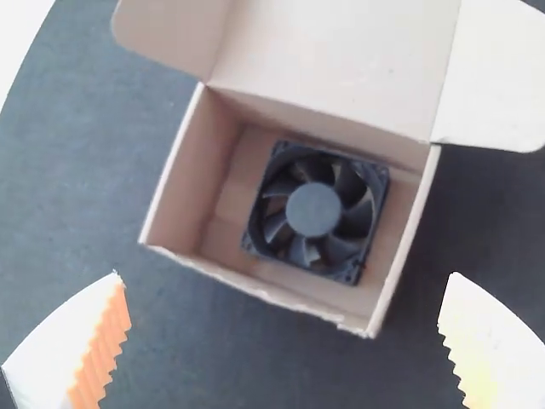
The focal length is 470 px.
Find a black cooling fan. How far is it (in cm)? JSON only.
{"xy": [317, 208], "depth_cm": 34.6}
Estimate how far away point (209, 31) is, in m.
0.31
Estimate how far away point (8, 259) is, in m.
0.47
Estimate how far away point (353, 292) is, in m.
0.36
